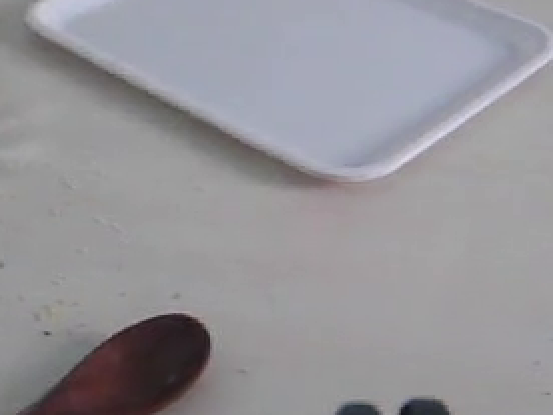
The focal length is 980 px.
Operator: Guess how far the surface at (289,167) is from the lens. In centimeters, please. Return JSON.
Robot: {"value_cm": 47.3}
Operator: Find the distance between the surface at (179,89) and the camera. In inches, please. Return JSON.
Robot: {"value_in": 20.8}
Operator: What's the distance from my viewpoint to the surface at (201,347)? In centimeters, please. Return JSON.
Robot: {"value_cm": 36.9}
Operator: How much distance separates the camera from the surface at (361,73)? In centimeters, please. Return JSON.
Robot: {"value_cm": 53.8}
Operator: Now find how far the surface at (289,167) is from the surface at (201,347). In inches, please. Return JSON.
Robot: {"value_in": 5.1}
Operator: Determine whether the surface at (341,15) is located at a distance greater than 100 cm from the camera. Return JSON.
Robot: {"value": false}
